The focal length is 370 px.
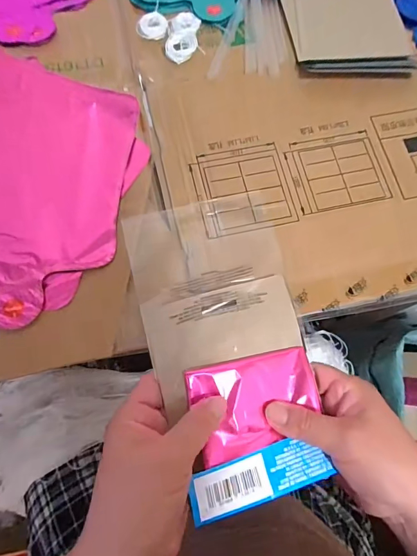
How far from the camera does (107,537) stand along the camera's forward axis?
0.666 feet

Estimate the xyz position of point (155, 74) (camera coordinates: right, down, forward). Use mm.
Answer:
(-52, -199, 365)

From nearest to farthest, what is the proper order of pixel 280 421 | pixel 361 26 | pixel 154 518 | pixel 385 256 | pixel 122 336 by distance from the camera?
pixel 154 518
pixel 280 421
pixel 122 336
pixel 385 256
pixel 361 26

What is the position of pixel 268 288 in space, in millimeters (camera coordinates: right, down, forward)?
(47, 8, 293)

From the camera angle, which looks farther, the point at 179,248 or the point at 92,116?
the point at 92,116

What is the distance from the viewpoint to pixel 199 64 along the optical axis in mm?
369

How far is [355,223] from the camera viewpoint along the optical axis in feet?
1.065

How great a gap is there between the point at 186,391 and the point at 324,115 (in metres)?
0.281

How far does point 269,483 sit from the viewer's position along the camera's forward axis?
0.801 ft

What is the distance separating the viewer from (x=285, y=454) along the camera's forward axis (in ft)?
0.833

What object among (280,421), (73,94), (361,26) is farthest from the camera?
(361,26)

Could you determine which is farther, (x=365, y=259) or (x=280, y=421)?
(x=365, y=259)

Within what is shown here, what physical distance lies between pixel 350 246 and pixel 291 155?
0.099m

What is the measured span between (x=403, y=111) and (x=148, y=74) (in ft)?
0.816

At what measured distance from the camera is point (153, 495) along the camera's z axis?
212mm

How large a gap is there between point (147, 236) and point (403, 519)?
269 mm

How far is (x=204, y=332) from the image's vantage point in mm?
276

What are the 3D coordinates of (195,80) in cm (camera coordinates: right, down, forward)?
(-1.2, -19.2, 36.4)

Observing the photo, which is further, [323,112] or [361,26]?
[361,26]

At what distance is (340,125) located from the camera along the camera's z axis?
354mm

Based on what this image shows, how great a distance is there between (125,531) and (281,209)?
25.7 cm

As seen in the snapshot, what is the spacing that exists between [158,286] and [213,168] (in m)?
0.120

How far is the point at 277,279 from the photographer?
0.978 ft
